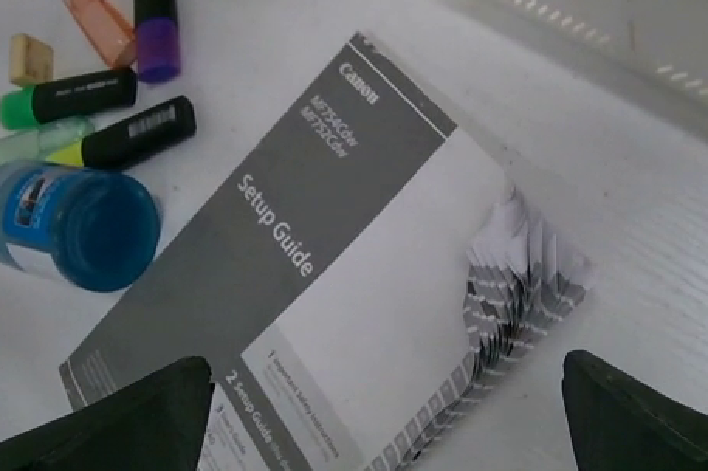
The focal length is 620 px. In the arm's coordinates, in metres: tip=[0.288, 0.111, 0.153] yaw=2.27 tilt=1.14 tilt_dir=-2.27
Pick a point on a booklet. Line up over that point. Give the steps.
Booklet: at (367, 275)
Going straight down, the gripper lands at: (477, 389)
Error right in the picture: about -0.060 m
Error up in the picture: about 0.058 m
Picture right, in the arm's axes = (cos(yaw), sin(yaw)) = (cos(2.27), sin(2.27)) = (-0.644, 0.765)
Picture up, in the arm's axes = (-sin(yaw), cos(yaw)) = (-0.765, -0.644)
Move = error right * picture right + error up * picture up = -0.060 * (-0.644, 0.765) + 0.058 * (-0.765, -0.644) = (-0.006, -0.083) m
New position = tip + move = (0.288, 0.111) + (-0.006, -0.083) = (0.282, 0.028) m
Length of the move = sqrt((-0.006)^2 + (-0.083)^2) = 0.083 m
Lined up already (within 0.02 m)? 0.083 >= 0.02, so no
